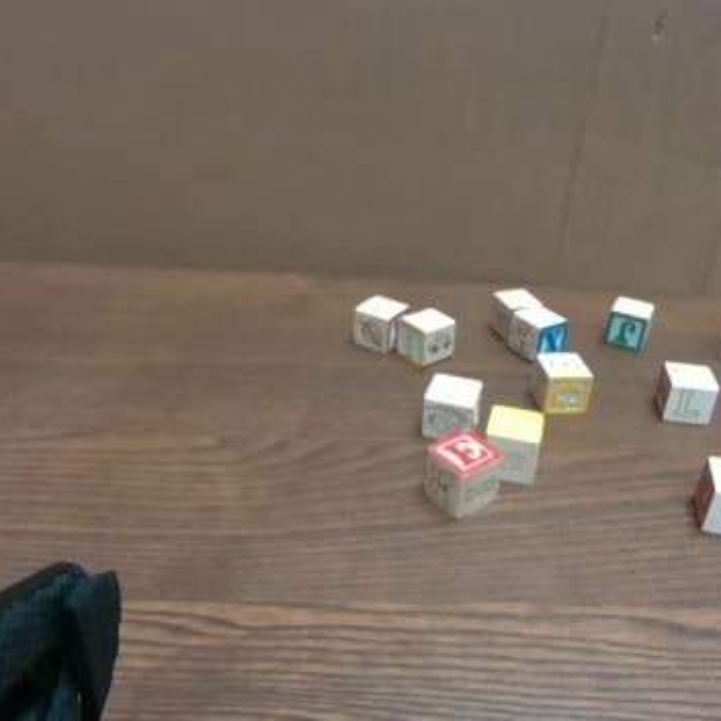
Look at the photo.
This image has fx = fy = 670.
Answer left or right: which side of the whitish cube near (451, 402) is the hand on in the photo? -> left
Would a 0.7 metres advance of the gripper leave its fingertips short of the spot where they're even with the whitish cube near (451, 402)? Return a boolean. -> false
